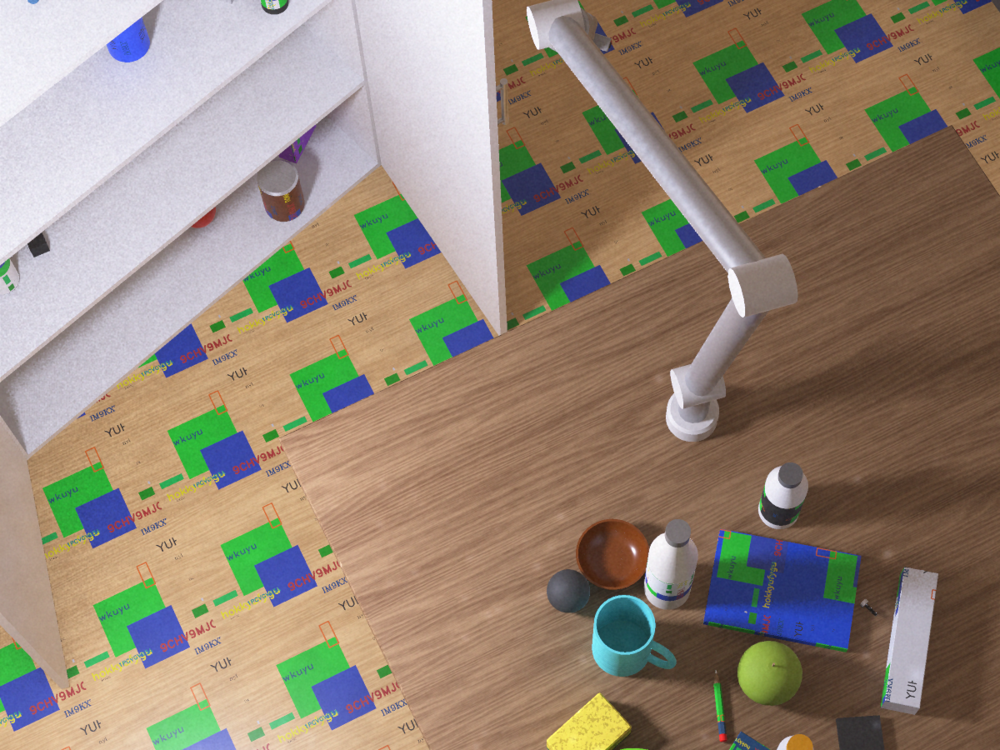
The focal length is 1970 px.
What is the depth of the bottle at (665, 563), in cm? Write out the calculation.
Physical size ≈ 5.8 cm
Opposite edges: (647, 560), (695, 568)
Size in pixels = √((695 - 647)² + (568 - 560)²) = 49 px
Depth = focal length × physical size / size in pixels = 1970 × 5.8 / 49 = 233.2 cm
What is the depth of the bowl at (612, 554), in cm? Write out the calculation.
Physical size ≈ 9.1 cm
Opposite edges: (612, 519), (612, 589)
Size in pixels = 589 - 519 = 70 px
Depth = focal length × physical size / size in pixels = 1970 × 9.1 / 70 = 256.1 cm
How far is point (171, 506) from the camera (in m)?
3.430
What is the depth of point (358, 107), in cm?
352.2
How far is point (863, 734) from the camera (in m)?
2.452
